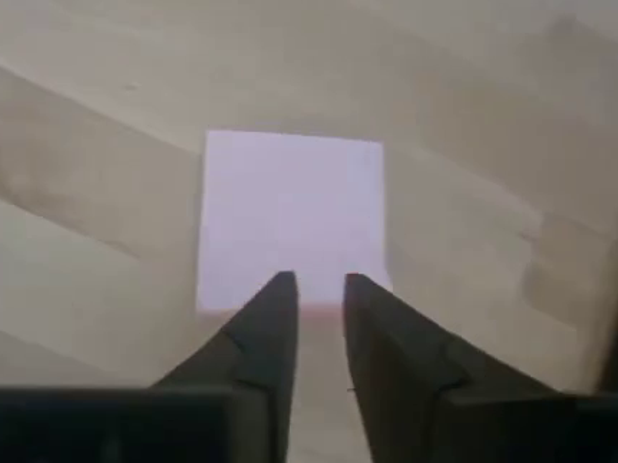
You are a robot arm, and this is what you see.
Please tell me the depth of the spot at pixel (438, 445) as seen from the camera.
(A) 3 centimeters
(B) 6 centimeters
B
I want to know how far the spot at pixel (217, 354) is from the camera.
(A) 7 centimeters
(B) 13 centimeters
A
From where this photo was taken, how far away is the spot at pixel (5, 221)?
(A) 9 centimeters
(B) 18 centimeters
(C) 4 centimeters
B
